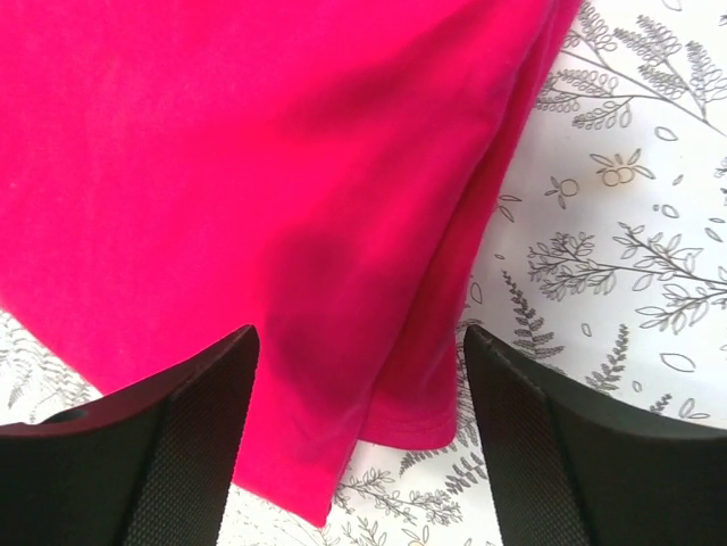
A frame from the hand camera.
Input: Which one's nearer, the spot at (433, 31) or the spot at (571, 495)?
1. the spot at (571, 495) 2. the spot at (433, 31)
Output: 1.
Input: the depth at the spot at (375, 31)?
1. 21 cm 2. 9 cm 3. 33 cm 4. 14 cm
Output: 4.
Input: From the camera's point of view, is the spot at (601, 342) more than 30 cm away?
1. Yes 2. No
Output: 2.
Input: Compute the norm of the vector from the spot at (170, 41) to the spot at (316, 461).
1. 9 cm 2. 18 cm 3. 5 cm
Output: 2.
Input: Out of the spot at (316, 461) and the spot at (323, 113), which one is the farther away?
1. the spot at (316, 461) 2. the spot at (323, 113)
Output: 1.
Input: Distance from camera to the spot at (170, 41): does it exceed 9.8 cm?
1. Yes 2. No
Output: 1.
